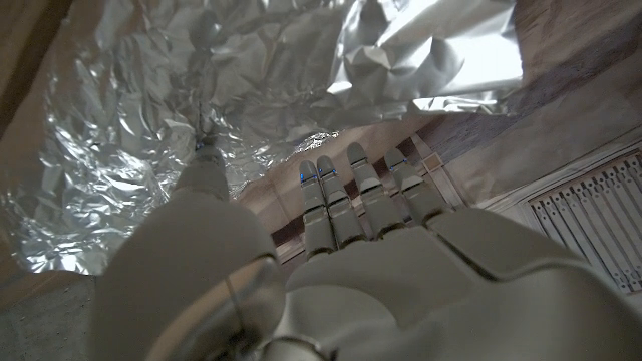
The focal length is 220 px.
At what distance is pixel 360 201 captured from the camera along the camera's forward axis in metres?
0.456

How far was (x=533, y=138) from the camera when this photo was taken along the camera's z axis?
355 millimetres

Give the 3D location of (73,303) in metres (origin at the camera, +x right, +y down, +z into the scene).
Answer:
(-0.699, 0.311, 0.645)

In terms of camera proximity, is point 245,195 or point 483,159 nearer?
point 483,159

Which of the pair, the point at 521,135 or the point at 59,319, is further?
the point at 59,319

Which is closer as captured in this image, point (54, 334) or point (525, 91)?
point (525, 91)

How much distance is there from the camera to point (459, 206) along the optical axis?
0.387m

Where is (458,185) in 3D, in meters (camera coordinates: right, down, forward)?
(0.248, -0.002, 0.388)

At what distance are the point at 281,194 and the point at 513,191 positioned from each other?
0.432m

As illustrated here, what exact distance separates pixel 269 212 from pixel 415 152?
1.119ft

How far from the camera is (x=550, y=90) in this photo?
1.151 ft

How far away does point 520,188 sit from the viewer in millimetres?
360

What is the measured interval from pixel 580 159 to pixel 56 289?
118.3 cm

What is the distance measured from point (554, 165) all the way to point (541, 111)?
0.265 ft

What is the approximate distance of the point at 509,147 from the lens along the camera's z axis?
36.5 centimetres

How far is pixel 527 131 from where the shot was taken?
358 millimetres

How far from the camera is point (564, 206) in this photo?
0.348 meters
